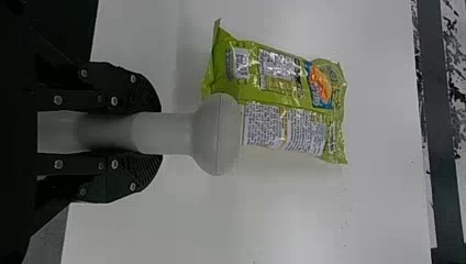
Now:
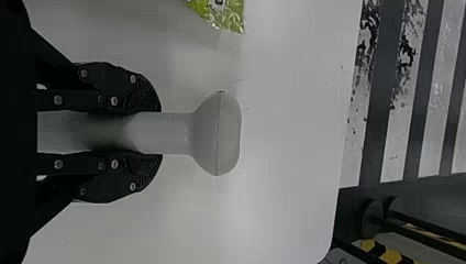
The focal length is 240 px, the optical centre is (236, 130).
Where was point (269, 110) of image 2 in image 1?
[365, 207]
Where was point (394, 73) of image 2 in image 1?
[449, 121]
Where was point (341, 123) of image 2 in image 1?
[421, 208]
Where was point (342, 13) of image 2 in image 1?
[405, 122]
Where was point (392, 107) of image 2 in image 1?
[457, 156]
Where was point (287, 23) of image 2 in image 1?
[368, 142]
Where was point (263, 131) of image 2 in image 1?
[363, 224]
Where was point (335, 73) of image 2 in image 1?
[409, 168]
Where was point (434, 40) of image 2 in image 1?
out of view
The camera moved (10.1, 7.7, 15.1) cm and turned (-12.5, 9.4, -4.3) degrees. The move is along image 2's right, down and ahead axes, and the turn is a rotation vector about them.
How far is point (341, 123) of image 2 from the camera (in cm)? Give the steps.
Same point in image 1: (421, 208)
Lens distortion: small
Without the rotation = (421, 208) rotated by (12.5, -9.4, 4.3) degrees = (355, 159)
Parallax in y = 159 − 123 = 36 px
Pixels from centre = 159 − 130 = 29 px
Depth = (focal length × move down − pixels from centre × move ahead) / parallax = (240 × 7.7 − 29 × 15.1) / 36 = (1848 − 437.9) / 36 = 1410.1 / 36 = 39.2 cm
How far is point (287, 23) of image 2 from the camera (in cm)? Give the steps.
Same point in image 1: (368, 142)
Lens distortion: small
Without the rotation = (368, 142) rotated by (12.5, -9.4, 4.3) degrees = (322, 98)
Parallax in y = 98 − 23 = 75 px
Pixels from centre = 98 − 130 = -32 px
Depth = (focal length × move down − pixels from centre × move ahead) / parallax = (240 × 7.7 − (-32) × 15.1) / 75 = (1848 − (-483.2)) / 75 = 2331.2 / 75 = 31.1 cm
